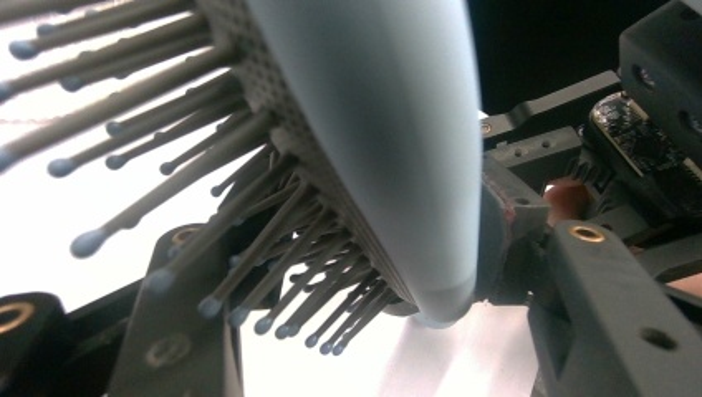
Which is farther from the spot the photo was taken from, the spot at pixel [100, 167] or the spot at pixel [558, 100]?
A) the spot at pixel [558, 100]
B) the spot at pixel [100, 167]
B) the spot at pixel [100, 167]
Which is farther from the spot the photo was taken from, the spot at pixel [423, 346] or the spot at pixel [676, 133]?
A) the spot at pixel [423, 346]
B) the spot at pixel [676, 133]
A) the spot at pixel [423, 346]
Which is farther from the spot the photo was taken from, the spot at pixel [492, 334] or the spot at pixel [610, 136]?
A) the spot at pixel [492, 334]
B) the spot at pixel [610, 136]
A) the spot at pixel [492, 334]
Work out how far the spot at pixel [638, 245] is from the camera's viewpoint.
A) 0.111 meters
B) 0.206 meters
A) 0.111 meters
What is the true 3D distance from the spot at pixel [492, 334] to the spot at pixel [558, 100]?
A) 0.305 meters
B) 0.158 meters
B) 0.158 meters
